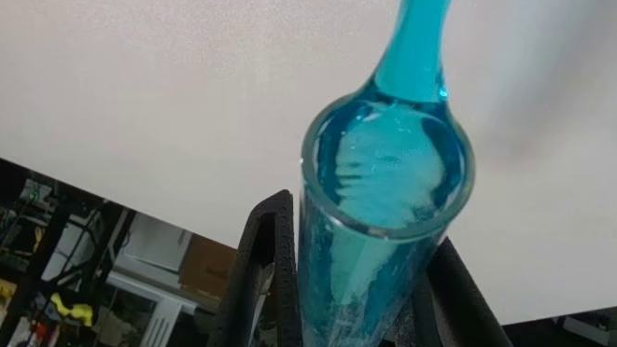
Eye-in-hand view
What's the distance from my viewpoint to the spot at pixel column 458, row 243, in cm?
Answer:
30.8 centimetres
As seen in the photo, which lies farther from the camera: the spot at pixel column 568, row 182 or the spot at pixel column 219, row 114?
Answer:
the spot at pixel column 219, row 114
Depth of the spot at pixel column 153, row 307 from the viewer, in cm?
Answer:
283.7 centimetres
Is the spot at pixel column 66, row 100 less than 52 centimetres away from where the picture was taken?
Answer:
yes
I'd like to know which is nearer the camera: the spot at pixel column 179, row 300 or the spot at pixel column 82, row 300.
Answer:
the spot at pixel column 82, row 300
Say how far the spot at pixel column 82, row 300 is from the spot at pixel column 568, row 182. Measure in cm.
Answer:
197.5 centimetres
